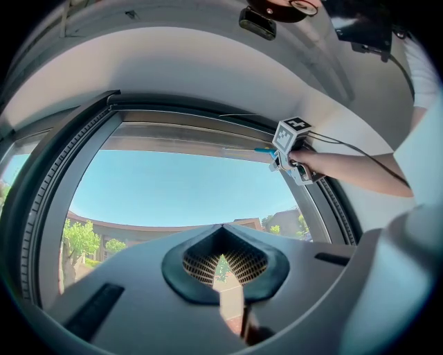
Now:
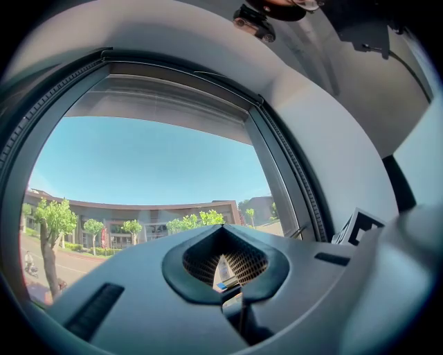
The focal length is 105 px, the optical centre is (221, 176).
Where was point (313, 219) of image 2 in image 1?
[343, 232]
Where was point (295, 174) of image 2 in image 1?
[321, 187]
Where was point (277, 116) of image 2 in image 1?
hidden
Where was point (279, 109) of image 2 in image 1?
hidden
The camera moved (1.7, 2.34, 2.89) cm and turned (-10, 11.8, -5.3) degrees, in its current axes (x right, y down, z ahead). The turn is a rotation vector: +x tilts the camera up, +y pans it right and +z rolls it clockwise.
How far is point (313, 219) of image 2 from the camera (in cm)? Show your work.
Same point in image 1: (343, 232)
Lens distortion: too large to triangulate
Estimated depth ~ 30.5 cm
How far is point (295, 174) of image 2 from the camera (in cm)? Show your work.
Same point in image 1: (321, 187)
Lens distortion: too large to triangulate
Estimated depth ~ 38.3 cm
